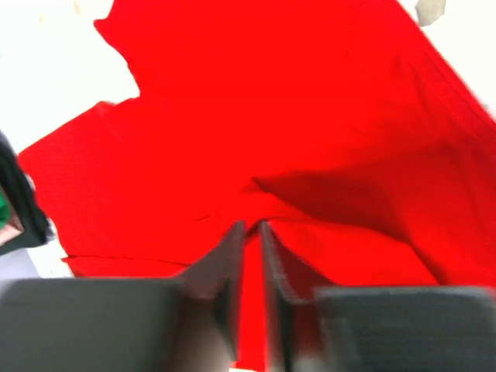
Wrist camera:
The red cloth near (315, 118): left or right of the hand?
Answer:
right
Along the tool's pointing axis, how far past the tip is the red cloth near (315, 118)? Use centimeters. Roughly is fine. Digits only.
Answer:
7
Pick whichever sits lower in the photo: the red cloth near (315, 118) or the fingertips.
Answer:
the fingertips
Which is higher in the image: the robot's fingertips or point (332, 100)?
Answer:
point (332, 100)
